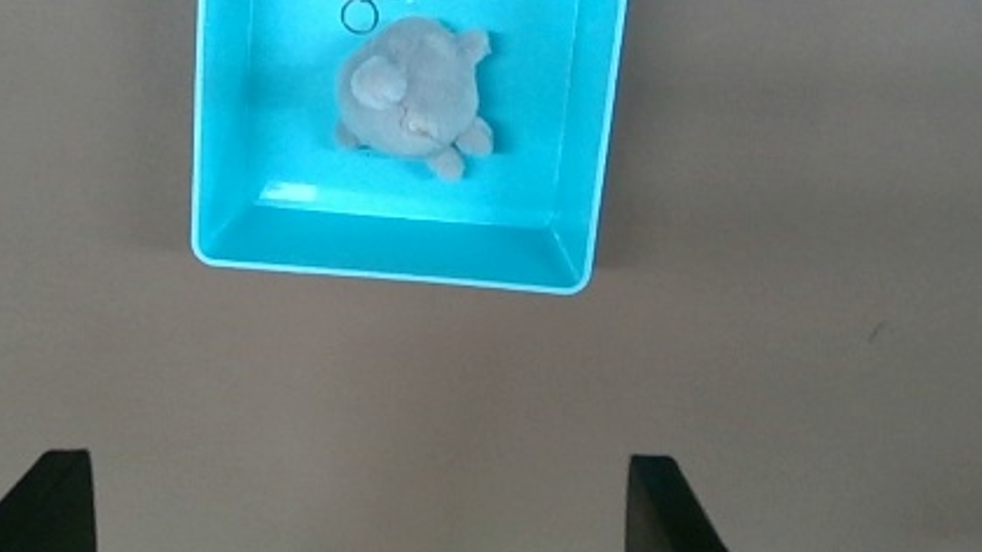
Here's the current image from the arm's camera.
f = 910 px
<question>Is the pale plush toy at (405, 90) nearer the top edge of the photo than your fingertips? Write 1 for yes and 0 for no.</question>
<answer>1</answer>
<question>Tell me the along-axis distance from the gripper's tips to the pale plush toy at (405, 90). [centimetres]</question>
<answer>About 38.5 centimetres</answer>
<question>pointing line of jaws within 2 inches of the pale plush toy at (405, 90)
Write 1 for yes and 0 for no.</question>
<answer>0</answer>
